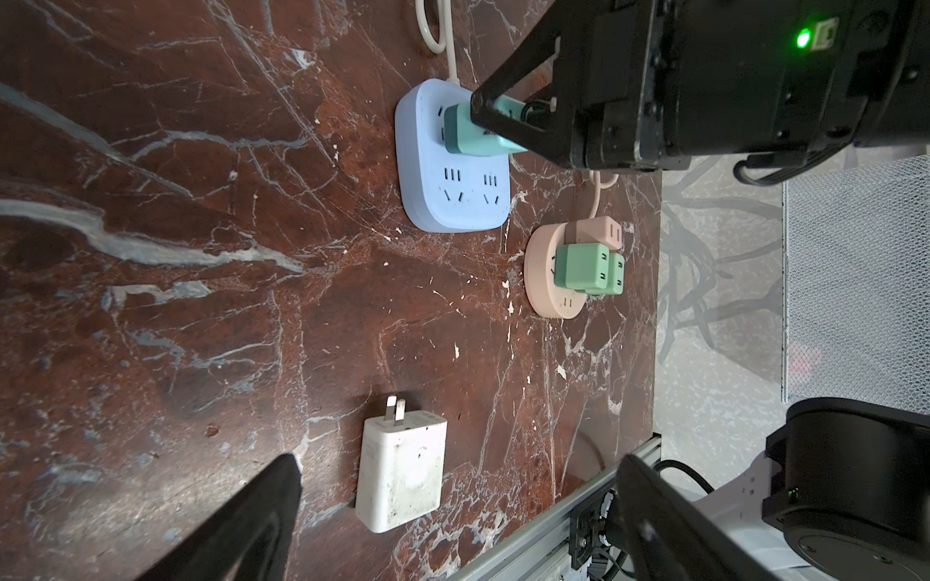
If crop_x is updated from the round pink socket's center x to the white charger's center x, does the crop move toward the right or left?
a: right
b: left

b

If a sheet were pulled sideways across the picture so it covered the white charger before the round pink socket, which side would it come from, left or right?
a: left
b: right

a

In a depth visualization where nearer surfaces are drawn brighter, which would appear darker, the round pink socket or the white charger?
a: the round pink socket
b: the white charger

a

